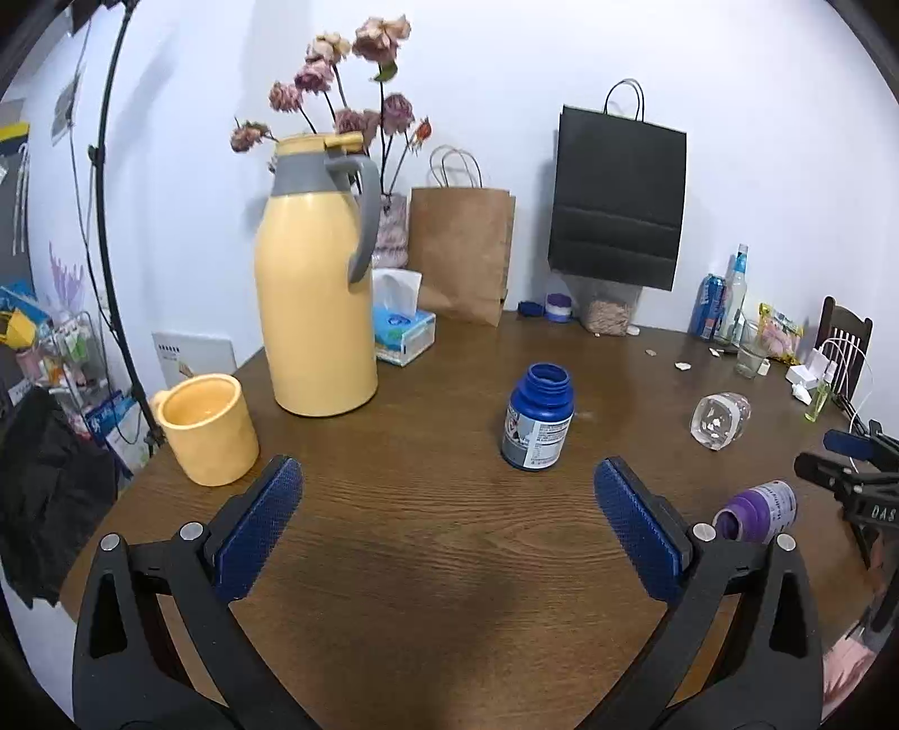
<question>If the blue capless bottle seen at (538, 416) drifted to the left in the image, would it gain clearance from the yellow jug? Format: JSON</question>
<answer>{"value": "no"}</answer>
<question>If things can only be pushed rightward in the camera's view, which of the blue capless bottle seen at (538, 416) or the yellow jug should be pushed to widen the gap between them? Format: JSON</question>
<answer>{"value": "the blue capless bottle"}</answer>
